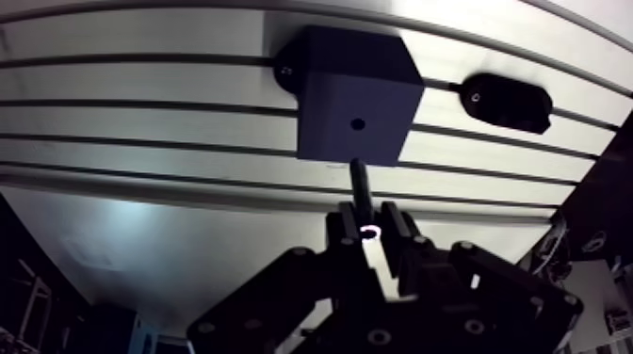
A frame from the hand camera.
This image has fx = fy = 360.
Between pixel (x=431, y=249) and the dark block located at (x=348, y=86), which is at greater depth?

dark block located at (x=348, y=86)

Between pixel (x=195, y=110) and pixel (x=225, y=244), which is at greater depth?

pixel (x=225, y=244)

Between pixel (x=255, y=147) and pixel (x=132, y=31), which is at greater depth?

pixel (x=255, y=147)

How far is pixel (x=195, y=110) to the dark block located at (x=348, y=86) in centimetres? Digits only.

16

